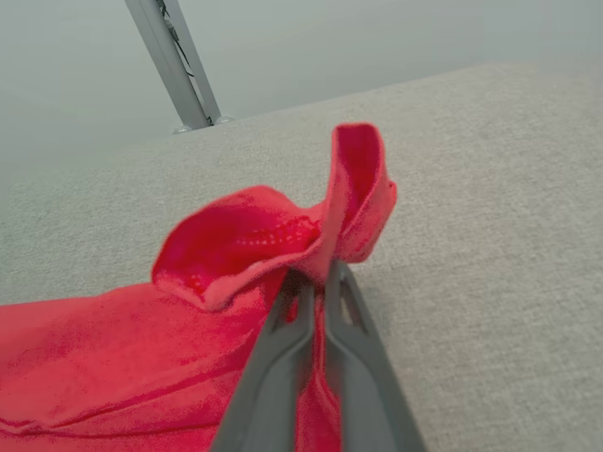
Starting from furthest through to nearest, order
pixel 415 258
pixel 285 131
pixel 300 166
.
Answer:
pixel 285 131, pixel 300 166, pixel 415 258

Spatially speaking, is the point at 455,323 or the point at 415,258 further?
the point at 415,258

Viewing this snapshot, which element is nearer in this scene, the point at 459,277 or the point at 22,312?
the point at 459,277

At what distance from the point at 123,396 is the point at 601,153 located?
261 millimetres

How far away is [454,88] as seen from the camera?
0.31 meters

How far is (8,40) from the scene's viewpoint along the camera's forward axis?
1.859 ft

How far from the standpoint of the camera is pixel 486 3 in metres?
0.54

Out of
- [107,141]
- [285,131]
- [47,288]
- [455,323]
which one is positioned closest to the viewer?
[455,323]

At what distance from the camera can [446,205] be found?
206 millimetres

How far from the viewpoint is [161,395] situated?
14.6cm

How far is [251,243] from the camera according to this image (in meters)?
0.12

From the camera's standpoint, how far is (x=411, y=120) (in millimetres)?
283

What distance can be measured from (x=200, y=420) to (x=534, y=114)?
0.26 metres

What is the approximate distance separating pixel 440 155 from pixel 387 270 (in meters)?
0.10

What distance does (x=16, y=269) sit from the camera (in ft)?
0.79

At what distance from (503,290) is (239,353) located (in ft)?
0.36

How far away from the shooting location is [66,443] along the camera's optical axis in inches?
5.62

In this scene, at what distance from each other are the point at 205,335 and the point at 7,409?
79 mm

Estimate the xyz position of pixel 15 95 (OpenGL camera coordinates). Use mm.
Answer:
(-422, 192, -615)

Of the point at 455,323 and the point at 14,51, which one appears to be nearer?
the point at 455,323

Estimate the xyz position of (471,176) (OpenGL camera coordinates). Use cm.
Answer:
(9.4, 2.7, -21.9)

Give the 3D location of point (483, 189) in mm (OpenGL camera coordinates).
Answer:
(96, 19, -209)

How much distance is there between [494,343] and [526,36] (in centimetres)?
58.2
